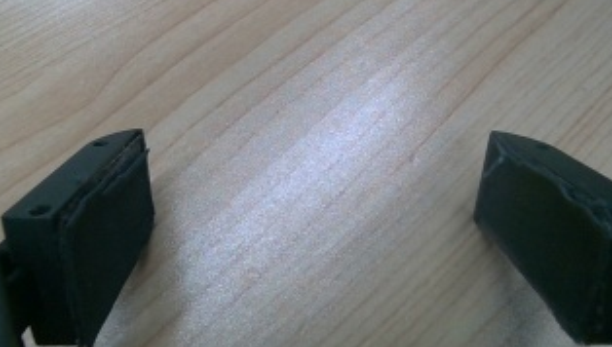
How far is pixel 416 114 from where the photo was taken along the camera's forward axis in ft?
0.39

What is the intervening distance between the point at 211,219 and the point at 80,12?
0.08m

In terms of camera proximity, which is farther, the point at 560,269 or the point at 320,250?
the point at 320,250

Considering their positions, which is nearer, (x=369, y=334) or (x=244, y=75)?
(x=369, y=334)

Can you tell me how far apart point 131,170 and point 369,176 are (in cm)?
5.8

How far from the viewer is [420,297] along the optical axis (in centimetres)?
9.9

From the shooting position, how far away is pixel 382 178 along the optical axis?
110 millimetres

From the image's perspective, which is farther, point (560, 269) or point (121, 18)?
point (121, 18)

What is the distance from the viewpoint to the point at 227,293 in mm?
96

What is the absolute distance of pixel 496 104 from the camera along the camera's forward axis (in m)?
0.12

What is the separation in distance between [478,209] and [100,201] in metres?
0.08

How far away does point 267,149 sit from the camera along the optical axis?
11.1 centimetres

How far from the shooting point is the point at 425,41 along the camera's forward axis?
128mm

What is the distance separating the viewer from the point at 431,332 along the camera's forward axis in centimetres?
9.6

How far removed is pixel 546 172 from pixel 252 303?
0.06 m

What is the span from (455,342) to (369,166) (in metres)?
0.04

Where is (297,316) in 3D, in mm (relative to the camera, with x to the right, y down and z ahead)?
(-2, 32, 95)

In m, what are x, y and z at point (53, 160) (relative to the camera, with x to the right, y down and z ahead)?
(-0.065, -0.003, 0.106)

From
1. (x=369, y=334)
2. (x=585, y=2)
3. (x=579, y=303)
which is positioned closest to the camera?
(x=579, y=303)

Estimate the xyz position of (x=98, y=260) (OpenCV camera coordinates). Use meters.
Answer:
(-0.036, 0.015, 0.071)

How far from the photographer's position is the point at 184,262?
9.8cm

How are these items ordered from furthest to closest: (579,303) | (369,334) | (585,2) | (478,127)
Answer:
(585,2)
(478,127)
(369,334)
(579,303)
